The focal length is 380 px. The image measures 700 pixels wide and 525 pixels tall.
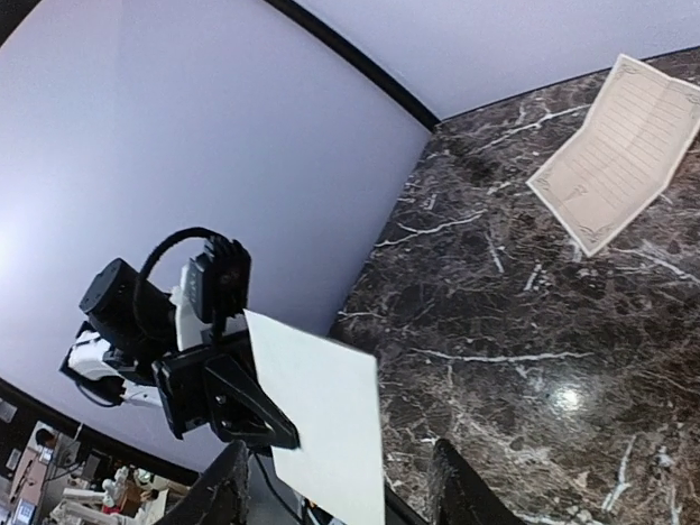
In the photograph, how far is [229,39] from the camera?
27.65 inches

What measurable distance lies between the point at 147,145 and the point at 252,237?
28.1cm

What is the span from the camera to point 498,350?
429mm

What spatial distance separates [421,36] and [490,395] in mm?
675

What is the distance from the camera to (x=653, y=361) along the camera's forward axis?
0.878 ft

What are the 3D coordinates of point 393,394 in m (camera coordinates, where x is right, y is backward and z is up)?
(0.063, -0.534, -0.191)

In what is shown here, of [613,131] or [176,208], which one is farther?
[176,208]

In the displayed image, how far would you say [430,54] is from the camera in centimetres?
72.3

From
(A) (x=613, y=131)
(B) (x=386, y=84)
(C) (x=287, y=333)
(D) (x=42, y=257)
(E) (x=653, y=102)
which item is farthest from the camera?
(B) (x=386, y=84)

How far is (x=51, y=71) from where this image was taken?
0.532m

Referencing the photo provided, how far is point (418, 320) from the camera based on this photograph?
580mm

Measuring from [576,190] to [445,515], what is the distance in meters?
0.477

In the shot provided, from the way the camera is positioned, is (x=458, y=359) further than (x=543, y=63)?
No

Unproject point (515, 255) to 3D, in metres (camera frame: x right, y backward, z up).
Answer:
(0.222, -0.484, 0.010)

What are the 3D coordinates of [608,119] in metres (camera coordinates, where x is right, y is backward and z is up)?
(0.356, -0.421, 0.195)

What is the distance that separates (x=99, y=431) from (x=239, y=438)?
60.9 cm

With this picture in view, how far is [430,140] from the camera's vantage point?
87.1 centimetres

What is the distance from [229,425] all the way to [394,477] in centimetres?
29.3

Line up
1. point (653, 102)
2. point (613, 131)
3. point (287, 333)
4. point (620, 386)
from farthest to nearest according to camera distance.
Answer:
point (613, 131) > point (653, 102) > point (620, 386) > point (287, 333)

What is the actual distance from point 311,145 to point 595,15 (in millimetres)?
610

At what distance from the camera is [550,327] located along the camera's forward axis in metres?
0.385

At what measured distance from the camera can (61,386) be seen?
1.884 feet

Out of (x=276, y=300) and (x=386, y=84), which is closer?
(x=276, y=300)
